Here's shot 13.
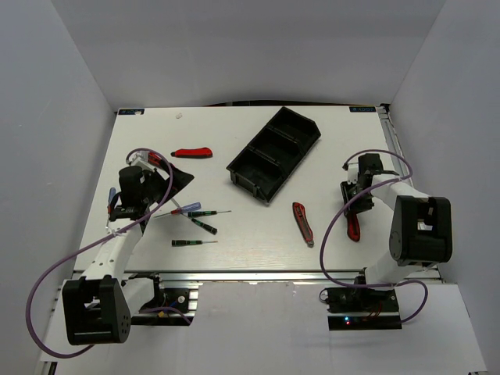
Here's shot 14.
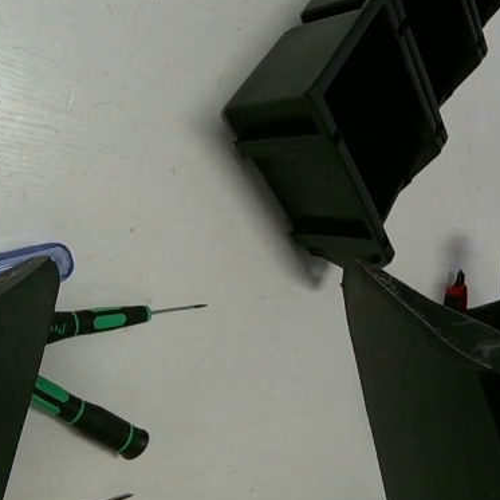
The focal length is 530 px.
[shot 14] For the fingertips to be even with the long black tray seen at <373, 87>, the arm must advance 0.243 m.
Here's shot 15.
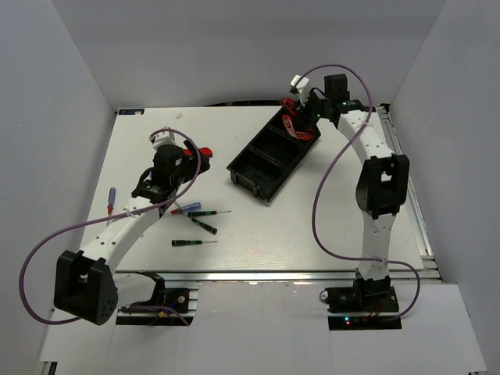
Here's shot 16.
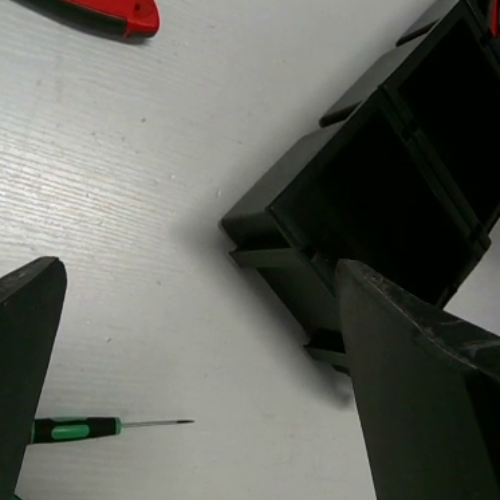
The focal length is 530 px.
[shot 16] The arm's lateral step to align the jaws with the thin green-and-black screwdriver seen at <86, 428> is 0.067 m left.
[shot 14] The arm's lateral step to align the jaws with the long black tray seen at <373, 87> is 0.122 m right.
